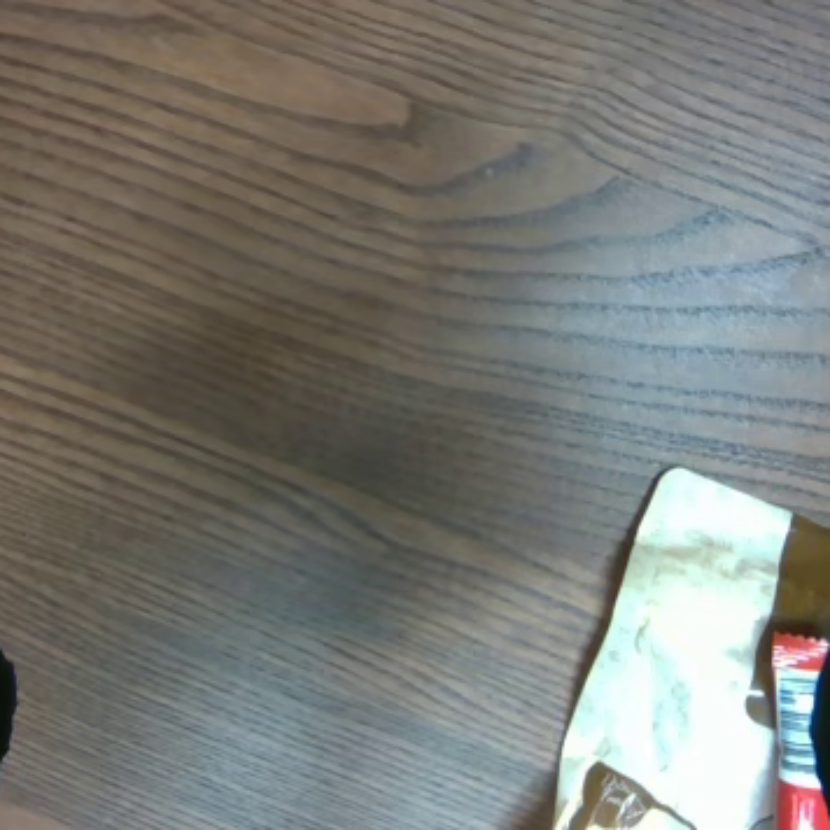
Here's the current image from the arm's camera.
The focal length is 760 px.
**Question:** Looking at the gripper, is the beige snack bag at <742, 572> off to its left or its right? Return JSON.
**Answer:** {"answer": "right"}

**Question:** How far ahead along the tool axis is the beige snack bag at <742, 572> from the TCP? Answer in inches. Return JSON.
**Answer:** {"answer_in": 4.9}

